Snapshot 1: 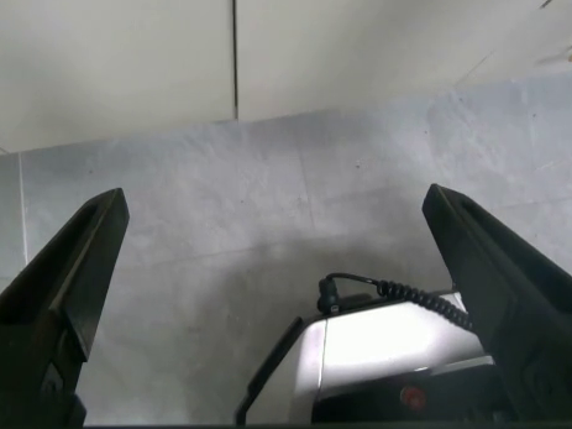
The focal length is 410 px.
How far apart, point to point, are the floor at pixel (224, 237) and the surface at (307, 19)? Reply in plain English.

~42.2 centimetres

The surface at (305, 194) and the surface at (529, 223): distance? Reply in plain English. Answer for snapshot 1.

Looks like 44.7 centimetres.

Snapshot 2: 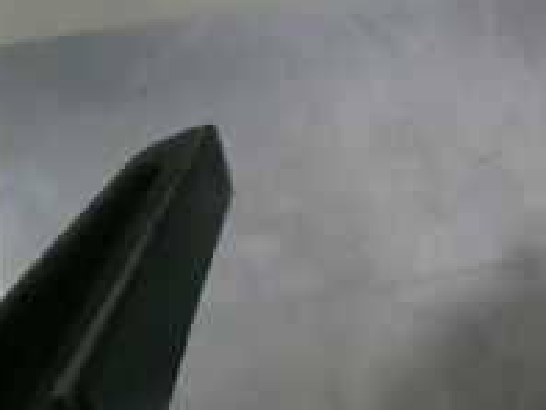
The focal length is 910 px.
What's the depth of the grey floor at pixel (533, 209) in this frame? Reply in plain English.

Approximately 74.6 centimetres.

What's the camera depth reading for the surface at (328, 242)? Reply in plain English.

The surface at (328, 242) sits about 77.8 centimetres away.

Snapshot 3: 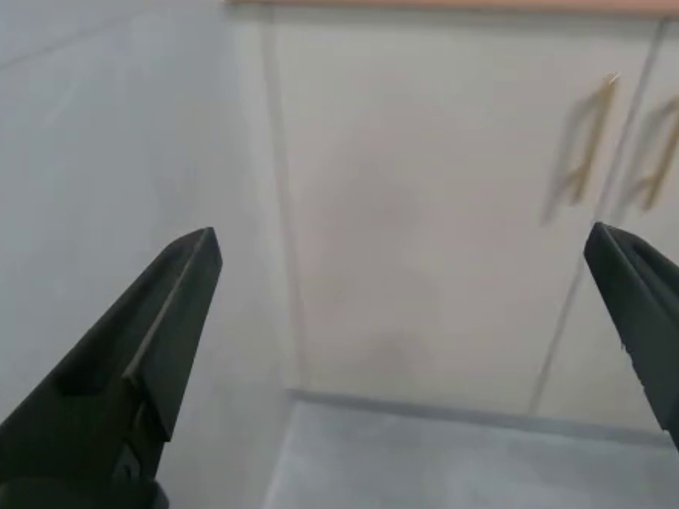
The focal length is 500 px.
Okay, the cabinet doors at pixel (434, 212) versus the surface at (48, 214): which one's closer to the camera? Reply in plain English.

It's the surface at (48, 214).

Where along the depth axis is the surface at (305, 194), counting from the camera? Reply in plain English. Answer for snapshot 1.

About 79.5 centimetres.

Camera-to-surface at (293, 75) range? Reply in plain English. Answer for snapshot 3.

Around 54.4 centimetres.

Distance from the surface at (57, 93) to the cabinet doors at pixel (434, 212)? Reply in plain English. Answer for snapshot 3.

Looks like 42.5 centimetres.

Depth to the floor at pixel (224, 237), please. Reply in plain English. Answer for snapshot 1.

Close to 75.9 centimetres.

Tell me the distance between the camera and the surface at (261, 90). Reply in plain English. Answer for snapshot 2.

Maybe 80.8 centimetres.

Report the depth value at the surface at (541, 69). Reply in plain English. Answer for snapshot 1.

The camera is 78.0 centimetres from the surface at (541, 69).

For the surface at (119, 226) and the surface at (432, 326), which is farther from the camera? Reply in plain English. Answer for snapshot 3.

The surface at (432, 326) is deeper.

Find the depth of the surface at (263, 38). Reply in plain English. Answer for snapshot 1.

Depth: 48.4 centimetres.

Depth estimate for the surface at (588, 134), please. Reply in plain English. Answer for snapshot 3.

The surface at (588, 134) sits about 53.4 centimetres away.

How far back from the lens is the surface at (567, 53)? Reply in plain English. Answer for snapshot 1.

Roughly 73.0 centimetres from the viewpoint.

